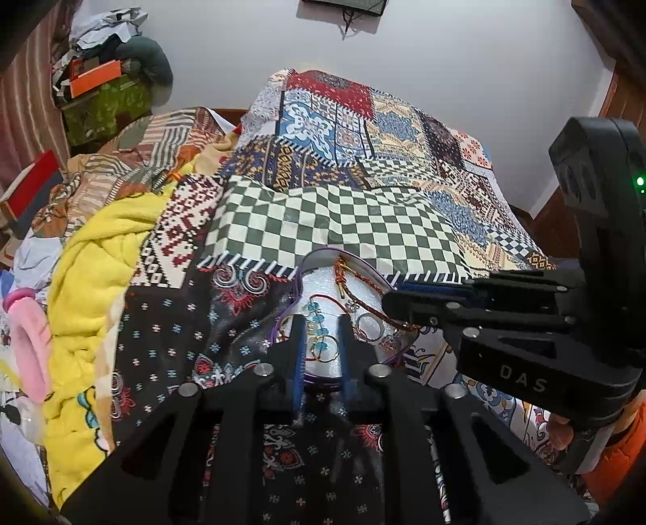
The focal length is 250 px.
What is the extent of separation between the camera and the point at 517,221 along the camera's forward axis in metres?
0.518

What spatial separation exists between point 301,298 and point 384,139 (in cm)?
48.5

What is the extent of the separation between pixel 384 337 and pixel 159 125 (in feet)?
3.098

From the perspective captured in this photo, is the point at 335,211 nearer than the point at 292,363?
No

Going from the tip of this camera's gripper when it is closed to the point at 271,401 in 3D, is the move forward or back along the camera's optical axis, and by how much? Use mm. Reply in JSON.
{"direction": "back", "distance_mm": 63}

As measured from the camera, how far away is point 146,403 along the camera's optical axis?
128 millimetres

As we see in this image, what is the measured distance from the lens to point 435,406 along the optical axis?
2.40 inches

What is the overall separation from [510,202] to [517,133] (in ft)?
2.282

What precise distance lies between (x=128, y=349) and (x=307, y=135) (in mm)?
422

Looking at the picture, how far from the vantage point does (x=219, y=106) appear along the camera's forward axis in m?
1.167

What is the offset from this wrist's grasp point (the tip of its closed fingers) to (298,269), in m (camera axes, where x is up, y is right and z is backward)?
(0.028, -0.017, -0.040)

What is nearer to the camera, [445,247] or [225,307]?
[225,307]

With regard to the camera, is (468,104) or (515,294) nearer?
(515,294)

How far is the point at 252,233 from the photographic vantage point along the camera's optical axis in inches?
7.97

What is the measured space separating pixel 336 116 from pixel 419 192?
0.299m

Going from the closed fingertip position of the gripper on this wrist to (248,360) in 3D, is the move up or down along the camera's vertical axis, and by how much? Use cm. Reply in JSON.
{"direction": "down", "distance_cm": 3.6}

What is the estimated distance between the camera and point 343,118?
1.665 feet

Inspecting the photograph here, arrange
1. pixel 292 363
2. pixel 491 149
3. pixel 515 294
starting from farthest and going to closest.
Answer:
pixel 491 149 → pixel 515 294 → pixel 292 363

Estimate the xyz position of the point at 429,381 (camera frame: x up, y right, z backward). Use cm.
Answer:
(-9.7, 8.4, -16.7)

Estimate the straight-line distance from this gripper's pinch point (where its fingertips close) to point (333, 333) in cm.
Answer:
3.4

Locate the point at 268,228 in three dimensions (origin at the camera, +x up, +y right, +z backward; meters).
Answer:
(0.027, -0.048, -0.211)

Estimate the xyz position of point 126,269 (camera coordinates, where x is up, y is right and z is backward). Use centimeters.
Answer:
(-1.0, -22.5, -21.6)

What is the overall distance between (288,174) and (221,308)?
26.3 cm

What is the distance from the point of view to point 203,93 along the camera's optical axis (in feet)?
3.558

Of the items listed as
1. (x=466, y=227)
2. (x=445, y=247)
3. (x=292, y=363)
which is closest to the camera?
(x=292, y=363)

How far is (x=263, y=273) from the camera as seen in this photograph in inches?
7.50

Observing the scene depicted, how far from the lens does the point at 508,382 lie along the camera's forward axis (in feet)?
0.199
